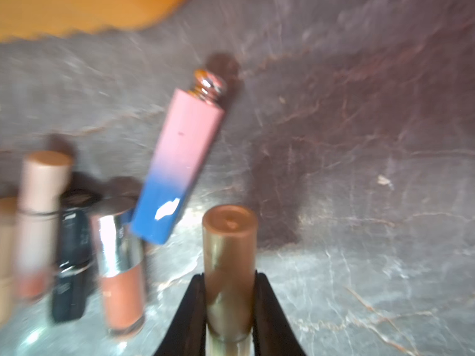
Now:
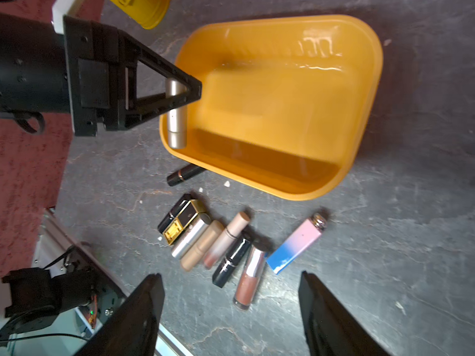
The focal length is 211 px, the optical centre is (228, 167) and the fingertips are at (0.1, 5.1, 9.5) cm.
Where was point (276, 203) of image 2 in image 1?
[111, 97]
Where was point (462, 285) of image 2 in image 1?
out of view
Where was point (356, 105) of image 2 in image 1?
out of view
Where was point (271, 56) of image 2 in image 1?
out of view
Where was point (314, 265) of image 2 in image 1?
[229, 187]
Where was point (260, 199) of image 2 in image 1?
[74, 105]
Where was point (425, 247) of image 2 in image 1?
[413, 46]
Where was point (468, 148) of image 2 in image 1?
out of view
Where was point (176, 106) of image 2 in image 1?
out of view
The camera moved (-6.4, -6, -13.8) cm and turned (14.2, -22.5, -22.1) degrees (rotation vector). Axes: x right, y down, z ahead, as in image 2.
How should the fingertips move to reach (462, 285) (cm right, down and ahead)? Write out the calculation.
Match in image 1: out of view, so can't triangulate
Depth ≈ 18.1 cm
Right of the camera ≈ 20.1 cm
Down from the camera ≈ 9.5 cm
From the fingertips = (right, down, depth) - fingertips = (20.1, 9.5, 18.1) - (0.1, 5.1, 9.5) = (20.0, 4.4, 8.6) cm
Between the fingers? no
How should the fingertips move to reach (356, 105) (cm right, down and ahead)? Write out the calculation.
Match in image 1: out of view, so can't triangulate
Depth ≈ 22.9 cm
Right of the camera ≈ 14.0 cm
Down from the camera ≈ -6.2 cm
From the fingertips = (right, down, depth) - fingertips = (14.0, -6.2, 22.9) - (0.1, 5.1, 9.5) = (13.9, -11.3, 13.4) cm
Between the fingers? no
